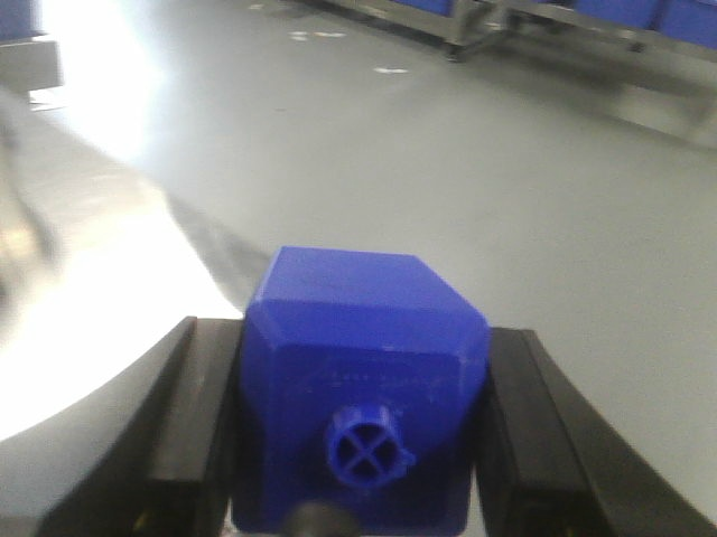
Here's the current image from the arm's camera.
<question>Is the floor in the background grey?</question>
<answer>Yes, it is grey.</answer>
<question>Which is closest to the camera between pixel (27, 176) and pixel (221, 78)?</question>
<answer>Pixel (27, 176)</answer>
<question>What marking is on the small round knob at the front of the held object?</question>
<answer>A cross or X shape</answer>
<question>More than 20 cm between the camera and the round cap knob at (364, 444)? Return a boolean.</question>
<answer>False</answer>
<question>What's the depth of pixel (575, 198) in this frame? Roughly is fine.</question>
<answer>~181 cm</answer>
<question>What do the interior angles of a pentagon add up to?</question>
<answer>The interior angles of a pentagon add up to 540 degrees.</answer>
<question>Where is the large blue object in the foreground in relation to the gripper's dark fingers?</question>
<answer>It is between the gripper's two dark fingers.</answer>
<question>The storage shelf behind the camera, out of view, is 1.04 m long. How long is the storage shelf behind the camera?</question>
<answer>1.04 m</answer>
